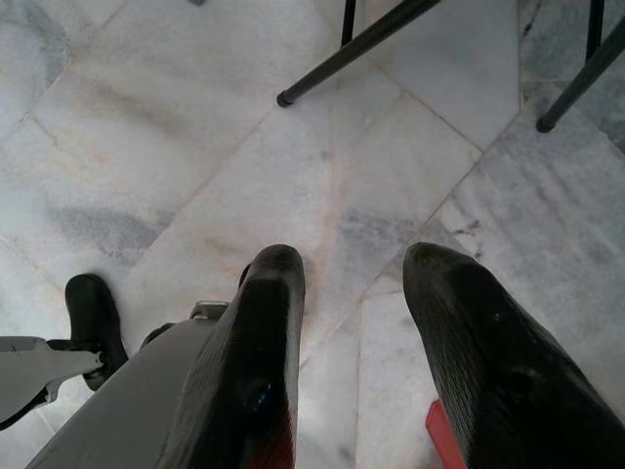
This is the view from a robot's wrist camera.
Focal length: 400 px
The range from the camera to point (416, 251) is 9 cm.
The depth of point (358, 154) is 66 cm.
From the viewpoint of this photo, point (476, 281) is 7 cm away.
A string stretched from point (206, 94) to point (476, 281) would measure 68 cm.
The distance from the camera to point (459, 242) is 65 cm.
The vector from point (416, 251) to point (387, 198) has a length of 57 cm.
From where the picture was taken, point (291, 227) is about 66 cm away.
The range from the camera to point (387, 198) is 65 cm.
